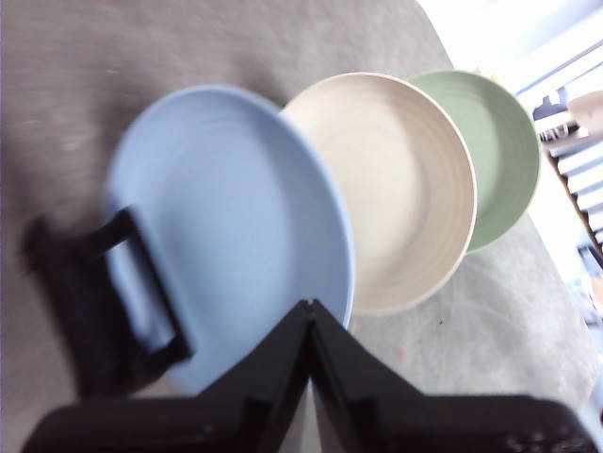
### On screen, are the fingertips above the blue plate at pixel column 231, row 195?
no

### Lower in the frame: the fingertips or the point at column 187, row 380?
the point at column 187, row 380

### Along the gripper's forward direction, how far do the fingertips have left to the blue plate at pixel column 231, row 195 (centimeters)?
15.6 centimeters

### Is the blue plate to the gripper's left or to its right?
left

